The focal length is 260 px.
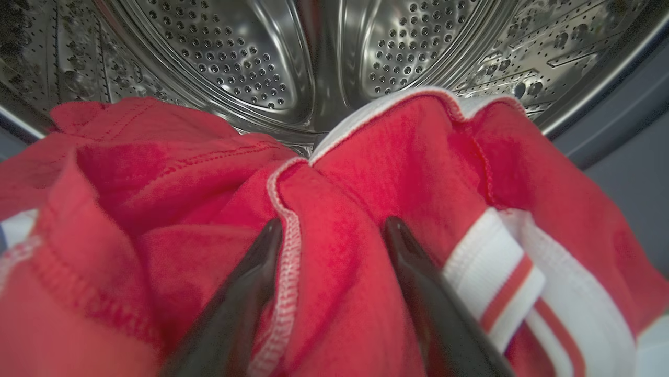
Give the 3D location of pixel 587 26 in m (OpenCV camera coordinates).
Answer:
(0.224, -0.153, 0.209)

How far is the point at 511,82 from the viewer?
0.276 m

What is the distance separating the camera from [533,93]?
24.9 centimetres

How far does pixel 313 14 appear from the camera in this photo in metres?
0.313

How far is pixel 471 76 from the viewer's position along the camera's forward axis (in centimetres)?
33.1

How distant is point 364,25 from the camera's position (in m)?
0.331

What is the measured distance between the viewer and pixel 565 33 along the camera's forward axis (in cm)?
22.7

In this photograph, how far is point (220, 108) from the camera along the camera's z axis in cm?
38.0

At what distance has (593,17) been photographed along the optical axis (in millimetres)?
204

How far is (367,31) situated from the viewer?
1.104 feet
